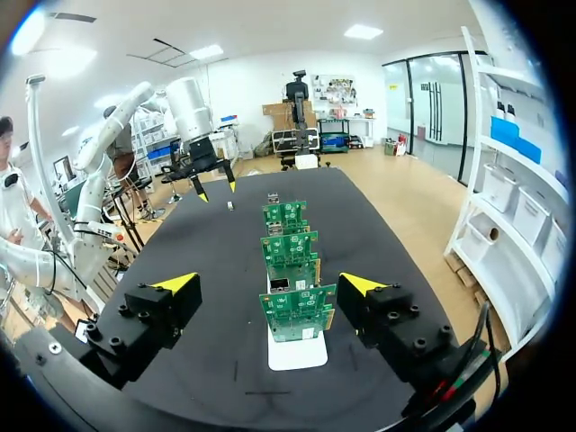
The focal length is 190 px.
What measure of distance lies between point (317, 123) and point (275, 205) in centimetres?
367.3

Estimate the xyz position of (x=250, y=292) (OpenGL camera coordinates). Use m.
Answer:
(-0.045, -0.147, -0.316)

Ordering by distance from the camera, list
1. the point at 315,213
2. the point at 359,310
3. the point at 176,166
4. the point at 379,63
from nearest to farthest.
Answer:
the point at 359,310 < the point at 315,213 < the point at 176,166 < the point at 379,63

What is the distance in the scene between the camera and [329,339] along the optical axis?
0.218 metres

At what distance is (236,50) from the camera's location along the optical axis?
298.5 cm

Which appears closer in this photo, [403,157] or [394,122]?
[403,157]

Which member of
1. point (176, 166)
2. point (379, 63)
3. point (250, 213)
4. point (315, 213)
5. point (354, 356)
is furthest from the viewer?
point (379, 63)

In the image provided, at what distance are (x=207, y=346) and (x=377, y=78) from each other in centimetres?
529.9

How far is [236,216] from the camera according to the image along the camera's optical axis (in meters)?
0.555

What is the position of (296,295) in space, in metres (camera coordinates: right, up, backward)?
(0.017, -0.071, -0.145)

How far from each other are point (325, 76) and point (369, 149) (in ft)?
6.454

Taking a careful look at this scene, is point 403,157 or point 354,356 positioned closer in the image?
point 354,356

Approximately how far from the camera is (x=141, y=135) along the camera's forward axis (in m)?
3.493

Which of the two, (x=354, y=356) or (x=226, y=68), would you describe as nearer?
(x=354, y=356)

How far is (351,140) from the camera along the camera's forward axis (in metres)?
3.849

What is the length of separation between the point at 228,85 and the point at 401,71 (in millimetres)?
3991

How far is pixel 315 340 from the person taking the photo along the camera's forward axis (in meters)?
0.216

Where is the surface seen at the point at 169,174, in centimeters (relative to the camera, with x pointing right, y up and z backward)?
(-149.9, 50.4, -235.1)

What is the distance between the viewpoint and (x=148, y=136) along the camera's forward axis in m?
3.711

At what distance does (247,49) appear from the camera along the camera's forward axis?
9.894 feet

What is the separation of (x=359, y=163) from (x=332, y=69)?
93.60 inches

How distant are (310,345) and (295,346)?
2.1 centimetres

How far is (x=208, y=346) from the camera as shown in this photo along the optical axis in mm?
222
